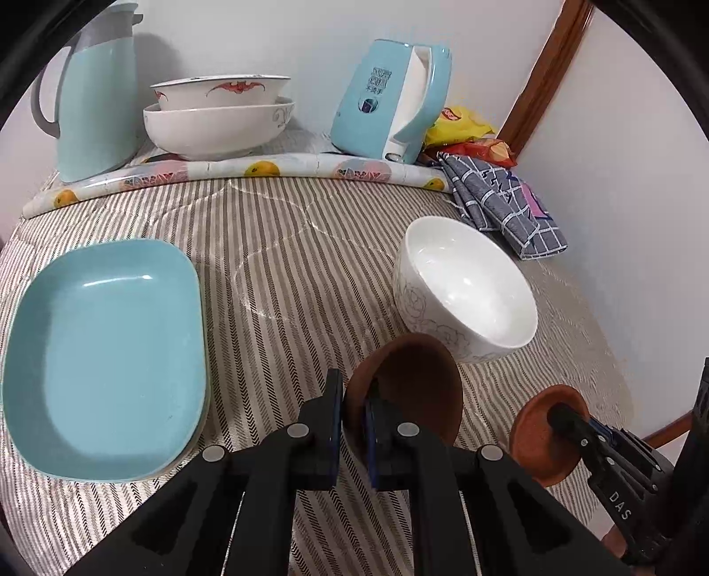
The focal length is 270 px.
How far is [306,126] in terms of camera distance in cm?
40.0

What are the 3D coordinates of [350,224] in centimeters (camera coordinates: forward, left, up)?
(26.3, 0.0, 8.3)

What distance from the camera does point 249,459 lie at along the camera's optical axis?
0.07 metres

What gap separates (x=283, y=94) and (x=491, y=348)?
1.510 feet

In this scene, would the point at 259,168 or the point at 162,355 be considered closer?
the point at 162,355

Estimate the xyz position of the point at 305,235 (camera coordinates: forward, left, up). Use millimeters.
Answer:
(235, 40, 65)

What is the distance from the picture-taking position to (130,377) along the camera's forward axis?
0.12m

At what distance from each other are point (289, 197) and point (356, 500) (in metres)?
0.27

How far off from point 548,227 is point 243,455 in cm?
57.2

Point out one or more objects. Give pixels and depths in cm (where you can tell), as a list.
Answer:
- white bowl (465,283): 22.5 cm
- dark brown dish (416,390): 13.2 cm
- blue kettle (389,103): 28.5 cm
- rolled fruit-print mat (231,170): 24.3 cm
- blue jug (97,98)

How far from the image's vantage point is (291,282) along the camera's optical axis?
0.651ft

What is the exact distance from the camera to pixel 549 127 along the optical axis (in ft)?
1.42

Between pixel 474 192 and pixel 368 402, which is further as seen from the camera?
pixel 474 192

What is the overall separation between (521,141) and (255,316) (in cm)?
76.6

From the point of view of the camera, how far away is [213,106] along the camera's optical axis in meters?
0.19

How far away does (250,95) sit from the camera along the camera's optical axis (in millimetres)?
203

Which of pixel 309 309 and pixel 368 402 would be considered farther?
pixel 309 309

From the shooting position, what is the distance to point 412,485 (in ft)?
0.20
